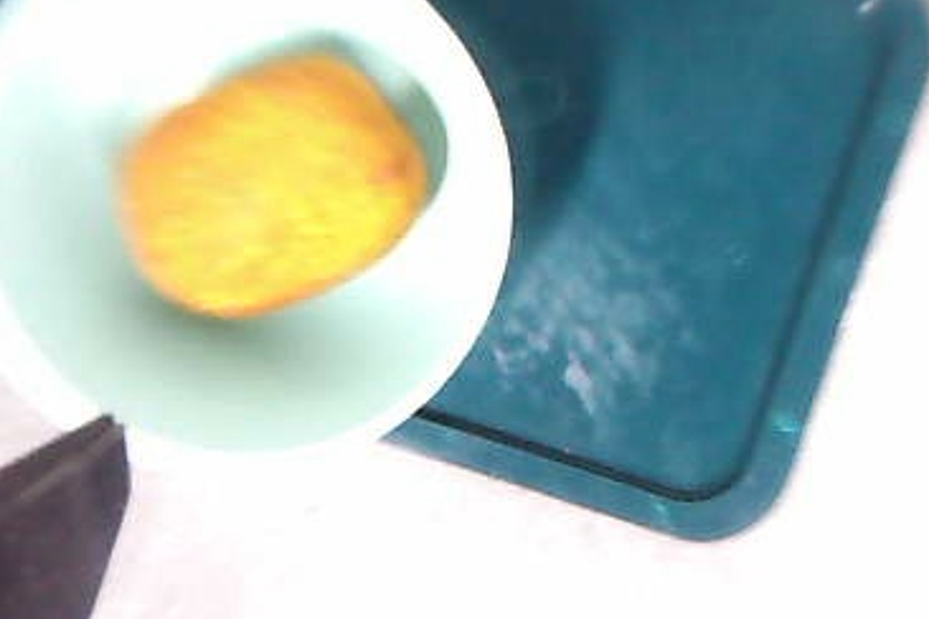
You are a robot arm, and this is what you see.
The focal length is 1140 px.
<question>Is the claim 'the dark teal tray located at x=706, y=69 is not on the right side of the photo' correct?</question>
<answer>no</answer>
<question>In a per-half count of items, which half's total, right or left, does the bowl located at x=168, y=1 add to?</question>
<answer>left</answer>
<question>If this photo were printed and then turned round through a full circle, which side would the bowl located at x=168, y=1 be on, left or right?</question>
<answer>left</answer>
